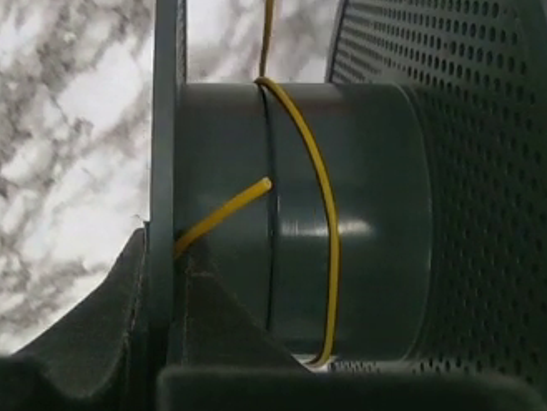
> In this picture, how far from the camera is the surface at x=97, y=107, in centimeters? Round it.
40 centimeters
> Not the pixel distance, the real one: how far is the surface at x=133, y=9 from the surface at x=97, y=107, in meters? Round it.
0.07 meters
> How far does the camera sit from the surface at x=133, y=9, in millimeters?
390 millimeters
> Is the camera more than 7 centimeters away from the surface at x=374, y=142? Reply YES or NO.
YES
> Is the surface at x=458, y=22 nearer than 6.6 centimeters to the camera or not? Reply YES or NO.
NO
